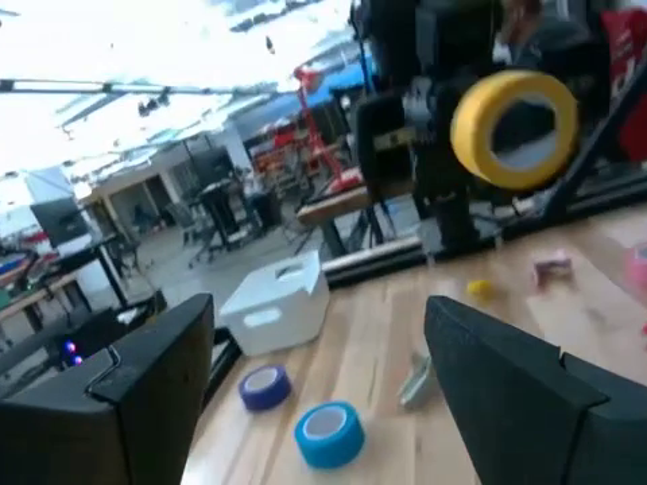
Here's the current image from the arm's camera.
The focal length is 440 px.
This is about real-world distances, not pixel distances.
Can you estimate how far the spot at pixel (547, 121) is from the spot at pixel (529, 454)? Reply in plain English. Measured in 3D, the distance from the spot at pixel (529, 454) to the spot at pixel (547, 121) is 0.222m.
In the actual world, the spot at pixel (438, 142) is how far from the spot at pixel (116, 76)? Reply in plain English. The actual distance between the spot at pixel (438, 142) and the spot at pixel (116, 76) is close to 5.270m.
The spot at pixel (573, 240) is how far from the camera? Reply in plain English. The z-distance from the camera to the spot at pixel (573, 240) is 0.636m.
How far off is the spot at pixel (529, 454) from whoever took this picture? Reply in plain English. The z-distance from the camera to the spot at pixel (529, 454) is 0.073m.
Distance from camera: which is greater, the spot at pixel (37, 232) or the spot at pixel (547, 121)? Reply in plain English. In terms of distance to the camera, between the spot at pixel (37, 232) and the spot at pixel (547, 121) the larger belongs to the spot at pixel (37, 232).
